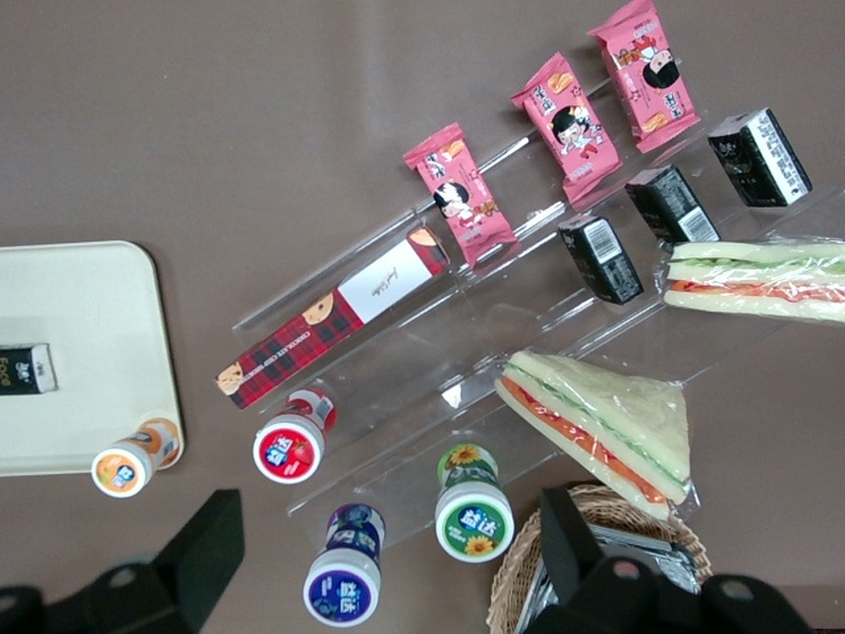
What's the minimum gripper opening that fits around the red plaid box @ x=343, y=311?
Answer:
4 cm.
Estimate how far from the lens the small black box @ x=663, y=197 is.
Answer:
39 cm.
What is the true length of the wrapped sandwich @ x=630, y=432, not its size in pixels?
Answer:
13 cm.
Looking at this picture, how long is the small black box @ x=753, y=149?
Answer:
8 cm.
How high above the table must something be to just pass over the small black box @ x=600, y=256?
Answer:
15 cm.
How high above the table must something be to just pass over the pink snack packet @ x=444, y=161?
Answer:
7 cm.
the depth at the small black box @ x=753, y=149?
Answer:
38 cm.
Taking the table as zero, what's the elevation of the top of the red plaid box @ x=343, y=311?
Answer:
11 cm.
